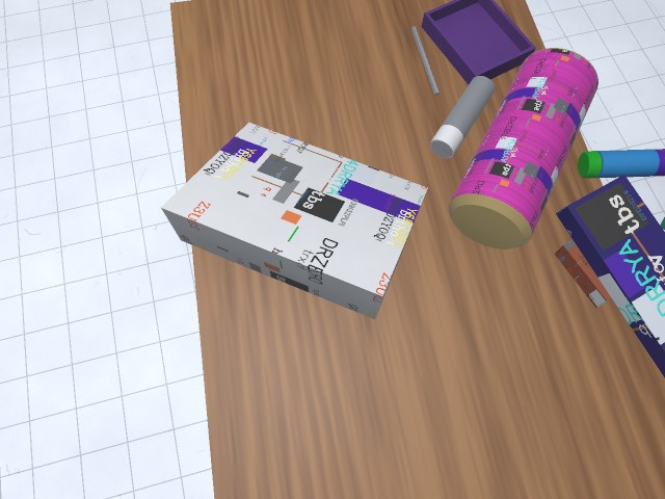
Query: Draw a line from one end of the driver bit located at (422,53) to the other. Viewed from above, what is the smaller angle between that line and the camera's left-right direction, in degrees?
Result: 78
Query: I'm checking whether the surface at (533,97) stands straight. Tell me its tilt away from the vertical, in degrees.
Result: 67
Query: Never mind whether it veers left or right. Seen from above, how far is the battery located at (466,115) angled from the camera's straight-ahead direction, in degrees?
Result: 31
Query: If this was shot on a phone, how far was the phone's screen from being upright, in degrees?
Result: 68
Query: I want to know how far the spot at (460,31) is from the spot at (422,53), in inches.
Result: 1.5
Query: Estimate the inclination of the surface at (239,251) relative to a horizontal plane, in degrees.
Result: 90
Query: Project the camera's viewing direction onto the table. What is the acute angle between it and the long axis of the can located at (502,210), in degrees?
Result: 27
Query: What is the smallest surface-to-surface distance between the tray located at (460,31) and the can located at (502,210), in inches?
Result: 0.6
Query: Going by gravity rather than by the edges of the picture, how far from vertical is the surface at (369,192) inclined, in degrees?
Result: 65
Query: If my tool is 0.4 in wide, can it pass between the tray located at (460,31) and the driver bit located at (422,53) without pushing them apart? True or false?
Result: False.
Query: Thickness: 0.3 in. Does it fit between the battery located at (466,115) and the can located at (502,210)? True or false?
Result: True.
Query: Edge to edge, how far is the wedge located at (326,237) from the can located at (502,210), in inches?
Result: 0.8
